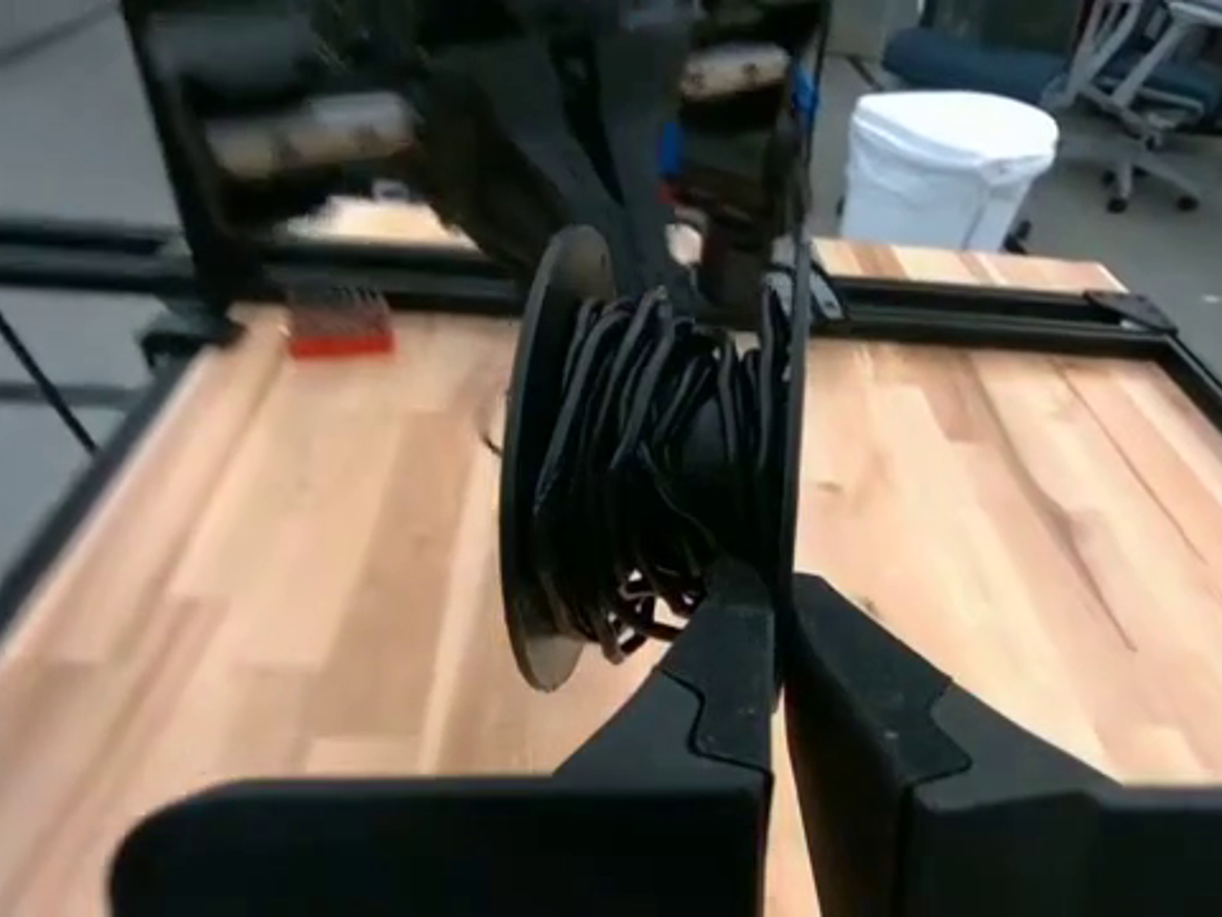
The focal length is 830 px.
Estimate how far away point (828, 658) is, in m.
0.078
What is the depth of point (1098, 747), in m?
0.384
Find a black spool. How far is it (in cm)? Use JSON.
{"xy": [653, 434], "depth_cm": 12.3}
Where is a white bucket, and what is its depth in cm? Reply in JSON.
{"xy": [953, 151], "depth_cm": 158.8}
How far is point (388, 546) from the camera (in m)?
0.426
